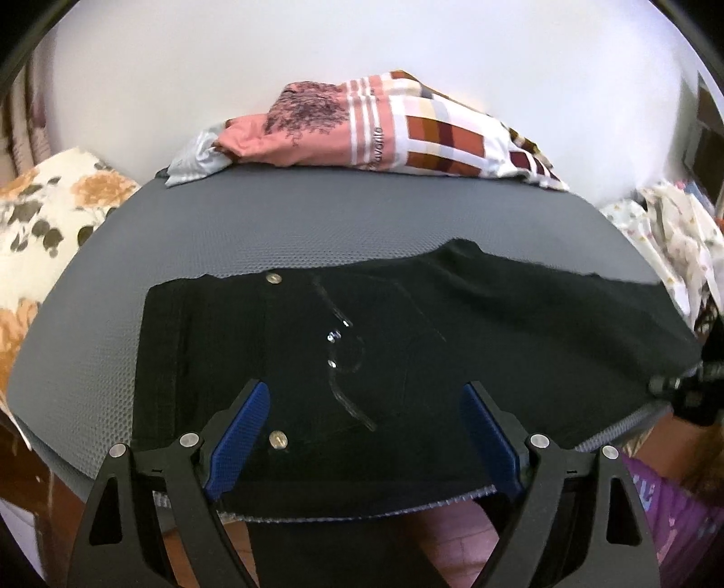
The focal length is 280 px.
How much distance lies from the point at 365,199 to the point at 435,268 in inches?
7.92

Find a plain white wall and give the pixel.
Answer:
(362,40)

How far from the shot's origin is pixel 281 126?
1.410 feet

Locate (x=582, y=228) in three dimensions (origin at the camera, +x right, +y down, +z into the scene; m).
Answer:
(0.458, -0.160, 0.428)

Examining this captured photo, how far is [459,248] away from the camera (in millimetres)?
270

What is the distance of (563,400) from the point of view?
0.174 metres

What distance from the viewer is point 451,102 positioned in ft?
1.496

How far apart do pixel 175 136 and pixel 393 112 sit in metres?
0.541

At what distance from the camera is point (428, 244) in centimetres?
31.8

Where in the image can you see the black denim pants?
(407, 326)

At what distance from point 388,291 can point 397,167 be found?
1.120 ft

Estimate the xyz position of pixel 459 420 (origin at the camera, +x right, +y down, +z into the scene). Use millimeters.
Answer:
(63, 76, 164)

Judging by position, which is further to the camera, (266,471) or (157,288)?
(157,288)

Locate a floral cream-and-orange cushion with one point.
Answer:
[49, 217]

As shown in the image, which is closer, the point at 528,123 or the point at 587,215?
the point at 587,215

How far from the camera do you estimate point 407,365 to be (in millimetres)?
186

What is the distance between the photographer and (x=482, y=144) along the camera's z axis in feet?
1.482

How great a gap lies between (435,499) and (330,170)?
50.5 cm

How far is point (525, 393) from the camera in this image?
0.591 feet

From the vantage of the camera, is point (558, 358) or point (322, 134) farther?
point (322, 134)
